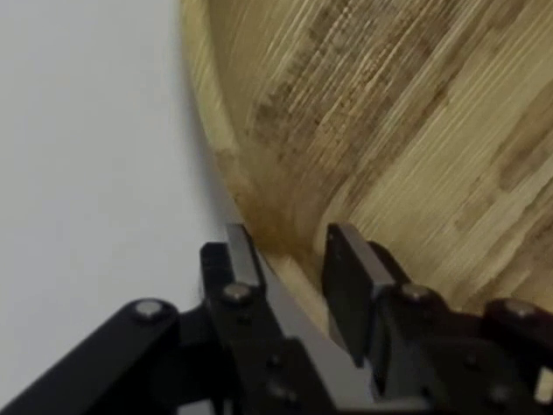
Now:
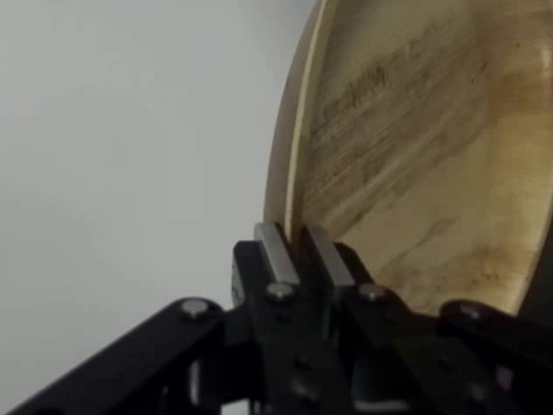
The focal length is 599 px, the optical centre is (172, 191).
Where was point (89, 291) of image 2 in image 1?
out of view
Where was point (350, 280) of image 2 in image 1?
on the gripper
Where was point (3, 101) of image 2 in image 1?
out of view
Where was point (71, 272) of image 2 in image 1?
out of view
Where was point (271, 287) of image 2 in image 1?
on the gripper
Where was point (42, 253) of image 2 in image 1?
out of view
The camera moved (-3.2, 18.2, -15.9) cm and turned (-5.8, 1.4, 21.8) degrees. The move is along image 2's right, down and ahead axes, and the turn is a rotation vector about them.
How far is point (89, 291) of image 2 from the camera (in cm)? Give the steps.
Match in image 1: out of view, so can't triangulate
Depth by eye: about 35.0 cm
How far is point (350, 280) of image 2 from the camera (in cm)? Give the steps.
Match in image 1: it moves with the camera, so can't triangulate
Depth by eye: about 13.2 cm
